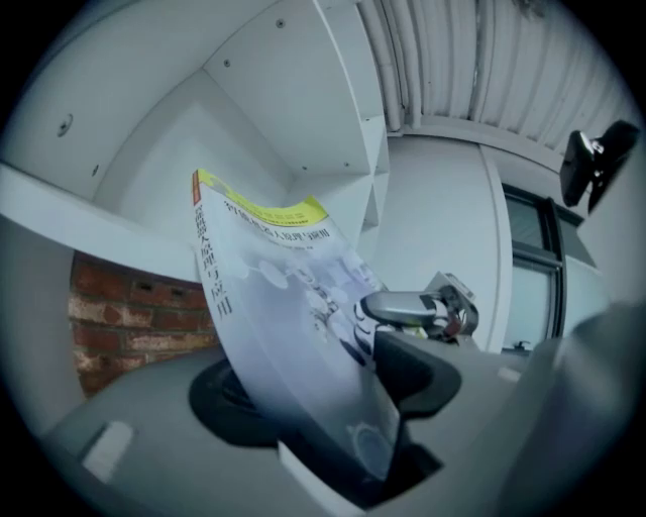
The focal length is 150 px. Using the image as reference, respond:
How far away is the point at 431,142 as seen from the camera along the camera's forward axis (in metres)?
0.902

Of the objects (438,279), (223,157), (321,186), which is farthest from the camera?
(321,186)

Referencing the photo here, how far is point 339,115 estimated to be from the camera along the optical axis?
22.3 cm

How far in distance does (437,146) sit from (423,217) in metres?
0.713

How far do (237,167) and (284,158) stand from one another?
14.4cm

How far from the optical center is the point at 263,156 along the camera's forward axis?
32.9 centimetres

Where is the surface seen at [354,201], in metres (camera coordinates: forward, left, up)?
(0.354, -0.073, 0.135)

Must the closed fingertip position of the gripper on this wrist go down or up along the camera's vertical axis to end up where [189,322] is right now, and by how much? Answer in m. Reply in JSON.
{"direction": "down", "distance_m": 0.108}

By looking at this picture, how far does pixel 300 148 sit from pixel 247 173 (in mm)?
141

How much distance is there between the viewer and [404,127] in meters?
0.928

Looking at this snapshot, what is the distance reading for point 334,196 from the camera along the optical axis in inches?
14.90

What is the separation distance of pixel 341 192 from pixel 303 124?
18.2 centimetres

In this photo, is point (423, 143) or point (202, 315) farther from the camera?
point (423, 143)

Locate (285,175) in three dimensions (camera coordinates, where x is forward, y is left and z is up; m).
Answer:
(0.409, 0.116, 0.241)

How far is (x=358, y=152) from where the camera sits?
30.1 centimetres

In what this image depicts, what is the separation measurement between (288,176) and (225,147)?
0.660 ft

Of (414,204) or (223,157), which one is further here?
(414,204)

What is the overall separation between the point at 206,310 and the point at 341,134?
0.526 metres

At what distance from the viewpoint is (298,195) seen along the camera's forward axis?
427 mm

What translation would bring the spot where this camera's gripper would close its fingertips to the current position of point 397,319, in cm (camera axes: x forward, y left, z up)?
(0.7, -5.3, 0.0)

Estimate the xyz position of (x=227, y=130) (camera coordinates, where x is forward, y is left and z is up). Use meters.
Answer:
(0.230, 0.202, 0.263)

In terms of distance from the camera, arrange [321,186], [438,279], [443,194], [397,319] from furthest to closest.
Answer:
[443,194] → [321,186] → [438,279] → [397,319]

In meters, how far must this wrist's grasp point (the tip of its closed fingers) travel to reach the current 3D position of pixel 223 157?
0.365

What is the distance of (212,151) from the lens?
223mm

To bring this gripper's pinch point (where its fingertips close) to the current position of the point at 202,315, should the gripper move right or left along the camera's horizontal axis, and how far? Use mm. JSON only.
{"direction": "left", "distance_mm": 323}

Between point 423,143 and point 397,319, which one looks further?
point 423,143

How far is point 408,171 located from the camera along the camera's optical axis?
0.897m
